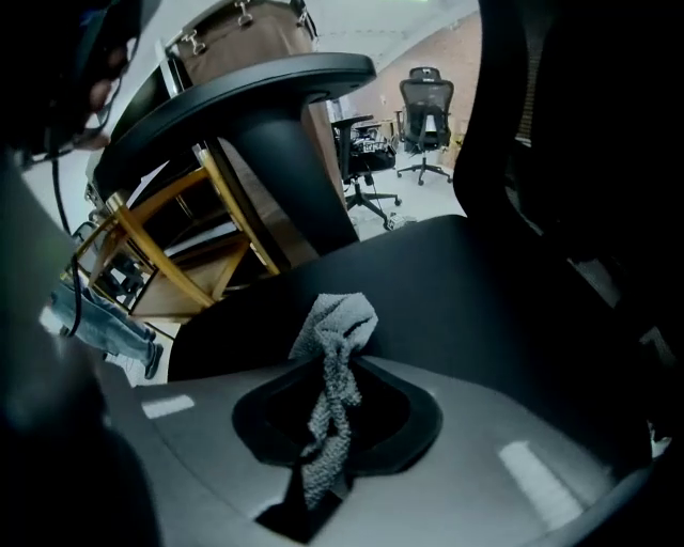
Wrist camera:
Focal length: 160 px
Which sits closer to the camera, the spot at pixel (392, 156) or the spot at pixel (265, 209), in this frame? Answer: The spot at pixel (265, 209).
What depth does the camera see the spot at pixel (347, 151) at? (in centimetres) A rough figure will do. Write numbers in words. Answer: Seventy-four centimetres.
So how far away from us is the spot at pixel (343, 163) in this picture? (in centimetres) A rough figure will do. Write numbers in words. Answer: Seventy-nine centimetres.
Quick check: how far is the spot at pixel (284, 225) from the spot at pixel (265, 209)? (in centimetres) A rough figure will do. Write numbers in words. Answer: Eight centimetres.
